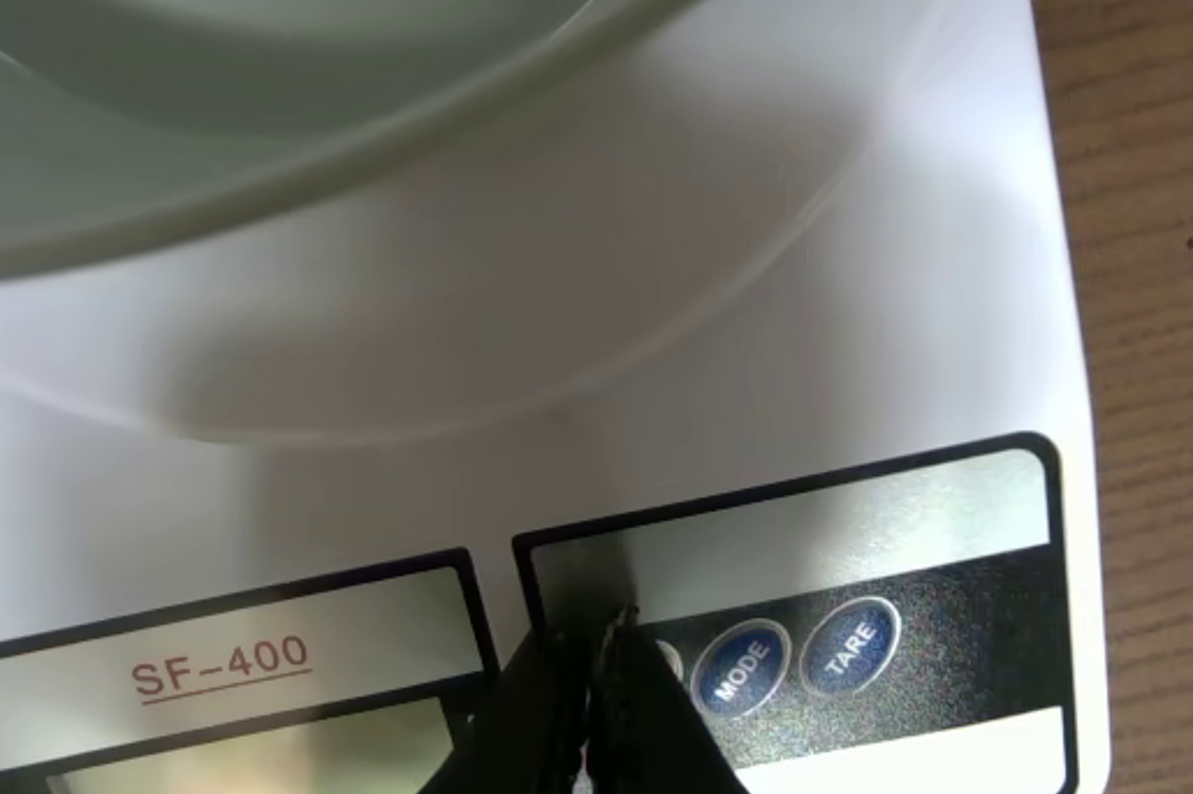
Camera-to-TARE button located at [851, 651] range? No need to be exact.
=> Depth: 10 centimetres.
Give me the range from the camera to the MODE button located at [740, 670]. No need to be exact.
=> The camera is 10 centimetres from the MODE button located at [740, 670].
